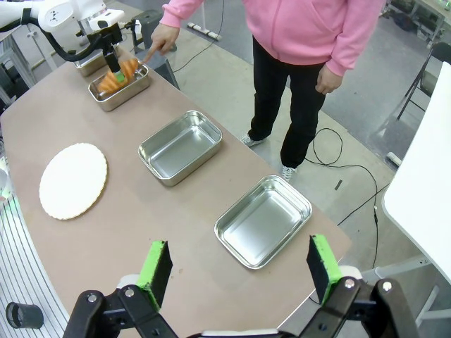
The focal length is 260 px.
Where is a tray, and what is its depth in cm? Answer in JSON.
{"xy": [262, 222], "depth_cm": 54.6}
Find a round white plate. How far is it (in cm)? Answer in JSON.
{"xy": [74, 176], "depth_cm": 60.1}
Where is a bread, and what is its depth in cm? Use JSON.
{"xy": [110, 84], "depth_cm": 68.1}
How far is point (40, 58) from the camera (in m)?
2.493
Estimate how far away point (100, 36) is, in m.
0.539
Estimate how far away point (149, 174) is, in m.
0.609
